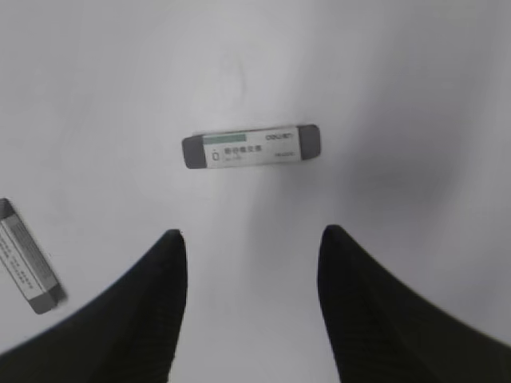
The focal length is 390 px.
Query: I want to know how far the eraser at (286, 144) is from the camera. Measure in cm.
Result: Approximately 17.8 cm
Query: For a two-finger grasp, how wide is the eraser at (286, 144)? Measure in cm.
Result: Approximately 1.6 cm
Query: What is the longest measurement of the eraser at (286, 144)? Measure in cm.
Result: Approximately 6.3 cm
